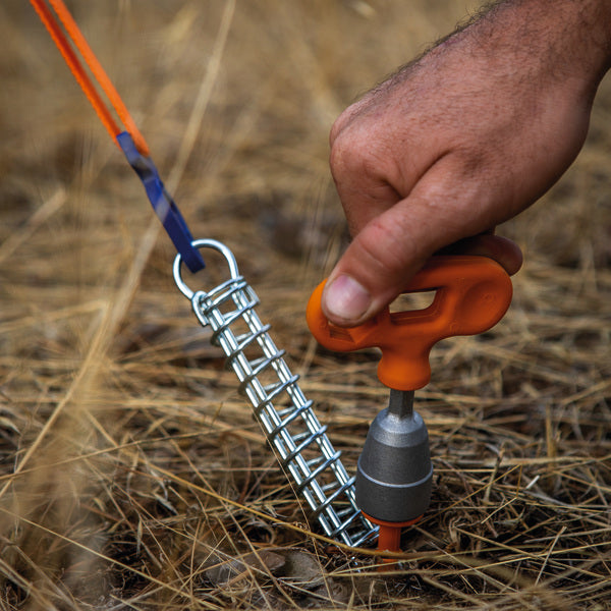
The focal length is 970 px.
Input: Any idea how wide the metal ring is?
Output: about 25 millimetres
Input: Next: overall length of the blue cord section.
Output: about 62 millimetres
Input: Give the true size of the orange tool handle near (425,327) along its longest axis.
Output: about 69 millimetres
